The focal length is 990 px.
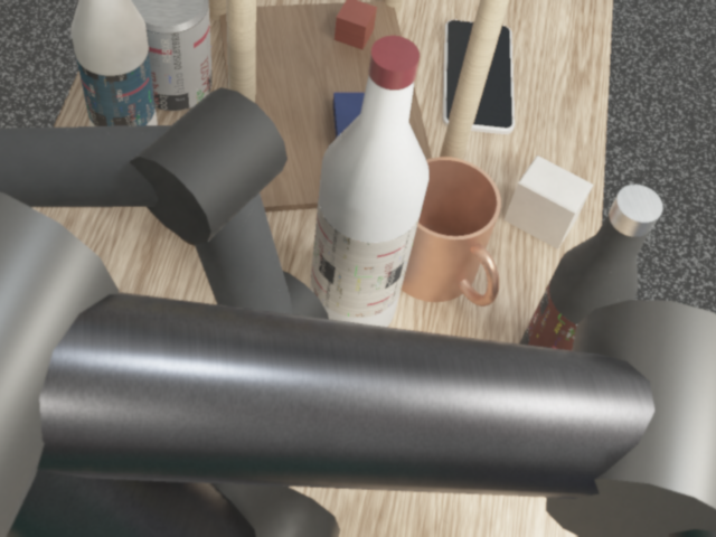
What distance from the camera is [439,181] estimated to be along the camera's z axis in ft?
2.783

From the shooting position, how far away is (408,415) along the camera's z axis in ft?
1.359

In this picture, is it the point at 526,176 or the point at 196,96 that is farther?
the point at 196,96

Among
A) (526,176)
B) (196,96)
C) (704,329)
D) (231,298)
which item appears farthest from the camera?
(196,96)

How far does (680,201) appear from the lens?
2130mm

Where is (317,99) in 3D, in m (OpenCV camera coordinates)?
(-0.040, -0.165, 0.964)

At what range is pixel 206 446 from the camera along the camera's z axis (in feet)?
1.239

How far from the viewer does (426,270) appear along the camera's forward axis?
0.823m

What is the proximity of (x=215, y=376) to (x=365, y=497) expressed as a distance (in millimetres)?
416

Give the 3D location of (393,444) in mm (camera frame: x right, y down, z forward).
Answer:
(15, 74, 413)

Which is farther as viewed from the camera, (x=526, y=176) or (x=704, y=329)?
(x=526, y=176)

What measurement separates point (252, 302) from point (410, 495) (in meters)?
0.220

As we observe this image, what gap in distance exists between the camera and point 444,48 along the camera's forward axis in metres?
1.021

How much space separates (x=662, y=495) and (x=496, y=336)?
39.0cm

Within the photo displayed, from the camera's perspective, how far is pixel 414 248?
80.9 centimetres

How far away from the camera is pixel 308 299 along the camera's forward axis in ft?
2.308

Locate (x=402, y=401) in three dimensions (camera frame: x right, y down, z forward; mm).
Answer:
(18, 55, 414)

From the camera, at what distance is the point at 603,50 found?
3.440 ft

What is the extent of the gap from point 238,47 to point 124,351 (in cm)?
39.1

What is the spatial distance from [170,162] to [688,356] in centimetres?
29.6

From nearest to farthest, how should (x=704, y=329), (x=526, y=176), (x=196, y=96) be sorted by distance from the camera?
(x=704, y=329) < (x=526, y=176) < (x=196, y=96)

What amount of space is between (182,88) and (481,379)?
1.883 feet
